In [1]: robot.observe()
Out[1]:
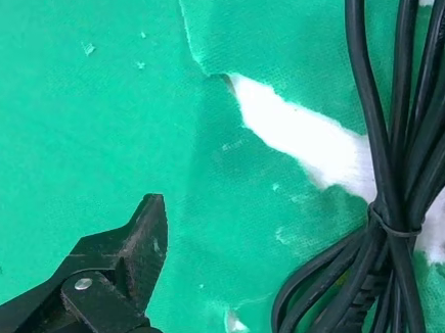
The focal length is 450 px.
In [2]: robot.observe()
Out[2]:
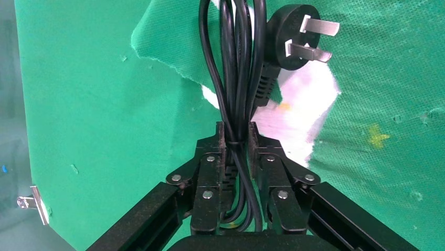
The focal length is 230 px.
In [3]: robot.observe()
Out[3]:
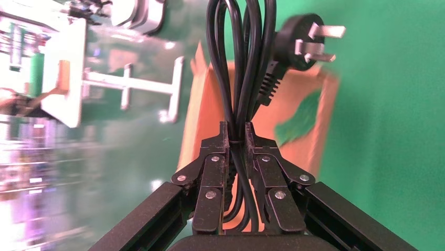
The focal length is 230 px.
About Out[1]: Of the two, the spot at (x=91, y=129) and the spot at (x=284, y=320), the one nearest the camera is the spot at (x=284, y=320).
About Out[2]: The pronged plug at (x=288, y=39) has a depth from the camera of 12.4 centimeters.
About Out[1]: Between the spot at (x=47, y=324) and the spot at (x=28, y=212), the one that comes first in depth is the spot at (x=47, y=324).
